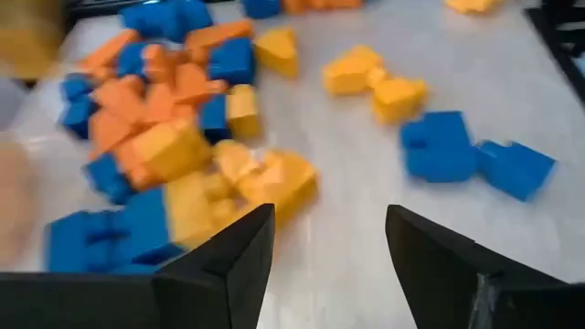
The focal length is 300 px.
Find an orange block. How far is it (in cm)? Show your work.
Position in the image: (207, 37)
Endpoints: (185, 43), (253, 26)
Size in the image = sqrt((253 - 185)^2 + (43 - 26)^2) = 70 px
Real size ≈ 9.7 cm
Depth = focal length * real size / size in the image = 300 * 9.7 / 70 = 41.6 cm
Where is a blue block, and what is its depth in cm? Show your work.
Position in the image: (515, 167)
Endpoints: (499, 188), (520, 145)
Size in the image = sqrt((520 - 499)^2 + (188 - 145)^2) = 48 px
Real size ≈ 4.2 cm
Depth = focal length * real size / size in the image = 300 * 4.2 / 48 = 26.2 cm
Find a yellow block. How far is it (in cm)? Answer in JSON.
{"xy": [275, 45], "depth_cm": 38.0}
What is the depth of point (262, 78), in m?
0.395
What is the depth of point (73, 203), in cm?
32.7
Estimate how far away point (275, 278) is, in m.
0.259
